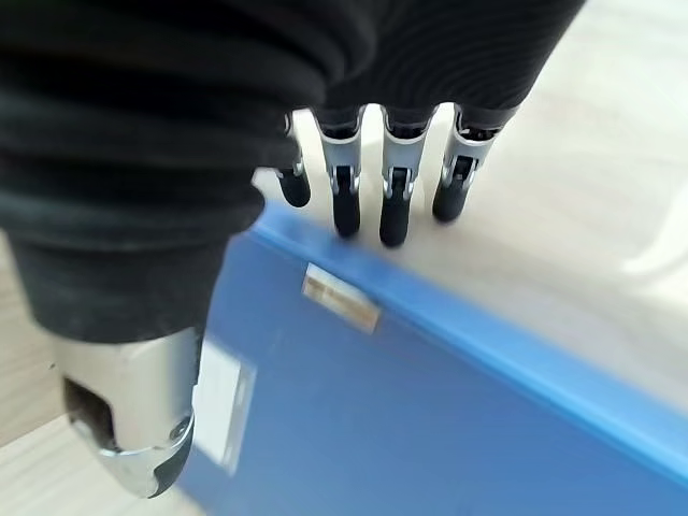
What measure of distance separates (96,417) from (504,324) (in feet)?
0.452

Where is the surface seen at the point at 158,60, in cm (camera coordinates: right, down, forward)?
(-2.1, -2.7, 4.3)

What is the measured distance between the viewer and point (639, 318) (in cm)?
13.2

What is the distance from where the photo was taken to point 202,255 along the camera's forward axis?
0.059m

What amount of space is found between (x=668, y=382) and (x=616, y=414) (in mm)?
37

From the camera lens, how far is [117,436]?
73mm

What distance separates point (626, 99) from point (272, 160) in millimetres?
145

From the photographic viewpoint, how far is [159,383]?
0.068 meters

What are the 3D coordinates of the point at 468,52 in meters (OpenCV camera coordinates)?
(0.027, -0.042, 0.064)

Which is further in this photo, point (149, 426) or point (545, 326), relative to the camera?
point (545, 326)

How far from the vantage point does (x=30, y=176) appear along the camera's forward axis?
0.045 m

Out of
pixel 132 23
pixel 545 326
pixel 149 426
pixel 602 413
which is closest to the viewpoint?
pixel 132 23

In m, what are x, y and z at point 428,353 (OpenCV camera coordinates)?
(0.040, 0.030, 0.132)

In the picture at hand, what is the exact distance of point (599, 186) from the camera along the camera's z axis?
13.6cm

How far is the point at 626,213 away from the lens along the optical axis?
0.134m

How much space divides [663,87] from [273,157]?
152 mm

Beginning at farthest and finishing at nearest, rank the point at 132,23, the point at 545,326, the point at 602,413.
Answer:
1. the point at 545,326
2. the point at 602,413
3. the point at 132,23

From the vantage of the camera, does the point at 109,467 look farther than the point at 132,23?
Yes

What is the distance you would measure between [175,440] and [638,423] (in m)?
0.143

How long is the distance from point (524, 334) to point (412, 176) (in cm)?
7.6

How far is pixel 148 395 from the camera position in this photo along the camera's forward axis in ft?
0.226

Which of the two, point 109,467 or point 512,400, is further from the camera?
point 512,400

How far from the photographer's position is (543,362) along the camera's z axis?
0.410 feet
